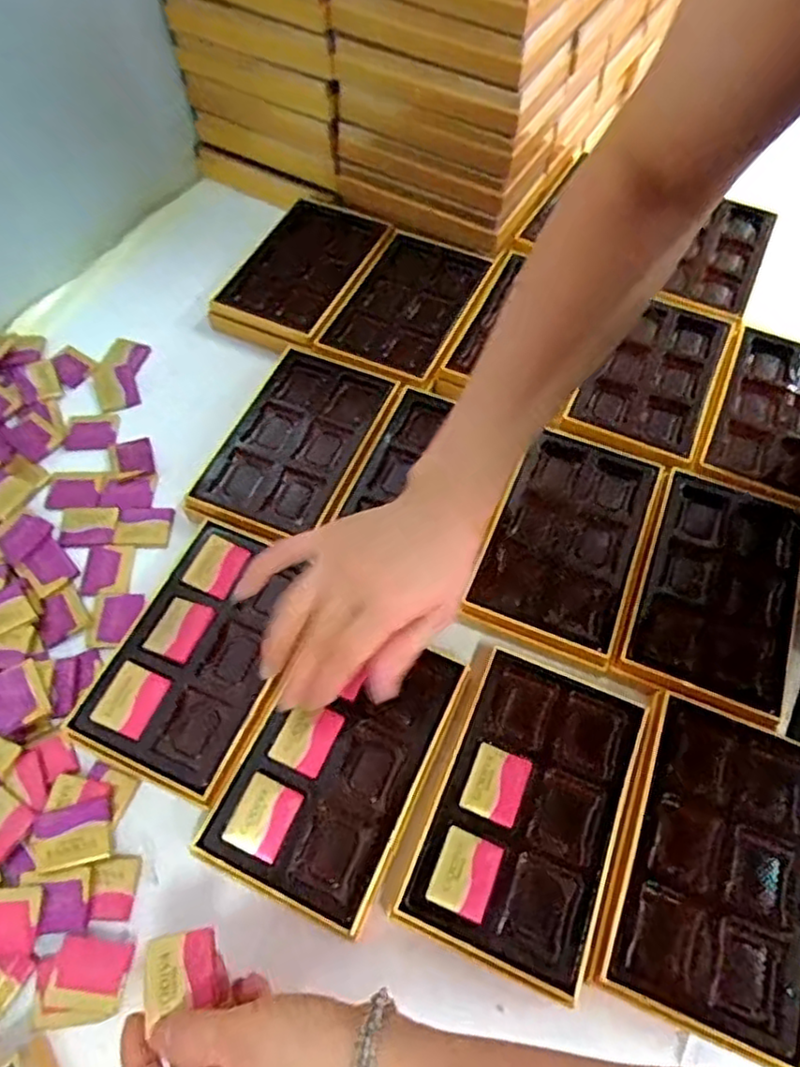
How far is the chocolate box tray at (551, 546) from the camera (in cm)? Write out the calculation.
Opposite edges: (597, 445), (528, 635)
Actual size: about 14.2 cm
Size in the image = sqrt((597 - 528)^2 + (635 - 445)^2) = 202 px
Focal length: about 680 px
Distance = focal length * actual size / size in the image = 680 * 14.2 / 202 = 47.8 cm
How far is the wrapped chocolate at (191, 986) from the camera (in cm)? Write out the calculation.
Opposite edges: (143, 1010), (230, 980)
Actual size: about 4.4 cm
Size in the image = sqrt((230 - 143)^2 + (1010 - 980)^2) = 92 px
Distance = focal length * actual size / size in the image = 680 * 4.4 / 92 = 32.5 cm
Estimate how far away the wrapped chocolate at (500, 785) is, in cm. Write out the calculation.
Opposite edges: (509, 752), (484, 818)
Actual size: about 4.0 cm
Size in the image = sqrt((509 - 484)^2 + (818 - 752)^2) = 71 px
Distance = focal length * actual size / size in the image = 680 * 4.0 / 71 = 38.3 cm
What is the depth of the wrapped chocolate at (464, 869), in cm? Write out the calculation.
Opposite edges: (479, 837), (451, 912)
Actual size: about 4.3 cm
Size in the image = sqrt((479 - 451)^2 + (912 - 837)^2) = 80 px
Distance = focal length * actual size / size in the image = 680 * 4.3 / 80 = 36.5 cm
